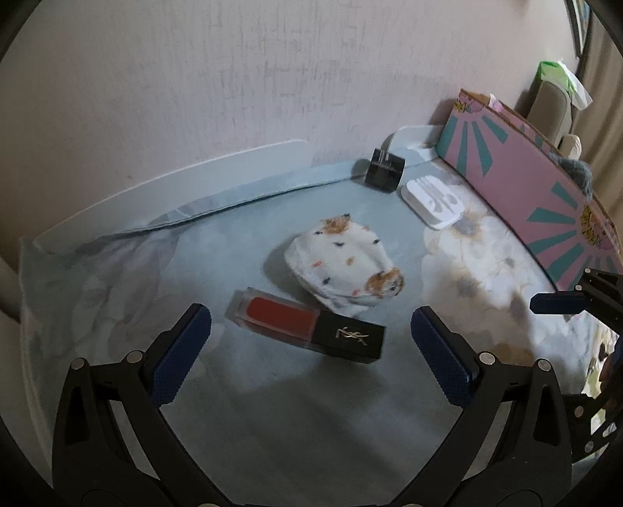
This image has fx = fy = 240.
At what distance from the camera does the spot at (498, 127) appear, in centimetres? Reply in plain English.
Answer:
Along the camera's viewing axis, the spot at (498, 127) is 19.2 centimetres out.
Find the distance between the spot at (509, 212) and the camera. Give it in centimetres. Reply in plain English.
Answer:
The spot at (509, 212) lies at roughly 21.6 centimetres from the camera.
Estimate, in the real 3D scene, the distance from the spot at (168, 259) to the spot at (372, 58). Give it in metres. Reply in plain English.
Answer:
The vector from the spot at (168, 259) to the spot at (372, 58) has a length of 0.237 metres.
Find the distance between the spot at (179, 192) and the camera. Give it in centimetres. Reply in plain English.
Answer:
Looking through the camera, the spot at (179, 192) is about 17.1 centimetres away.
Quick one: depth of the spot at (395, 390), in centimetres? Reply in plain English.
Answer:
The camera sees the spot at (395, 390) at a depth of 11.5 centimetres.
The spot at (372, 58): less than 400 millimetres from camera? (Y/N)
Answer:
Y
